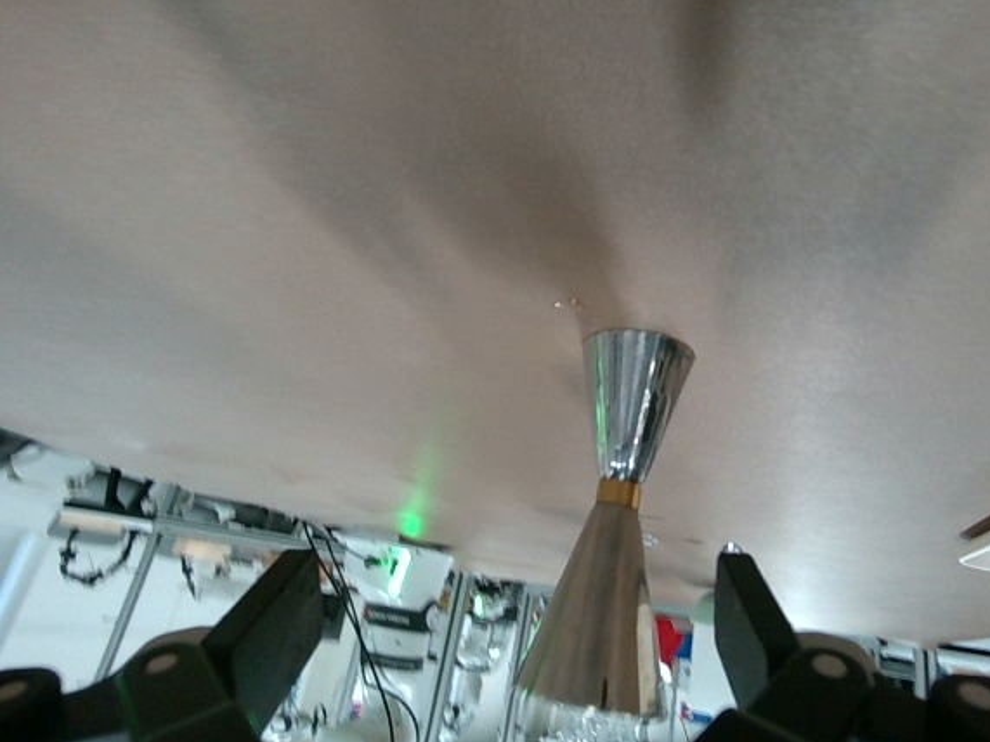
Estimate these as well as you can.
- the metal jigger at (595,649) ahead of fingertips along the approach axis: 0.019 meters
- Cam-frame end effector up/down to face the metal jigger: down
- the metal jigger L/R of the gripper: right
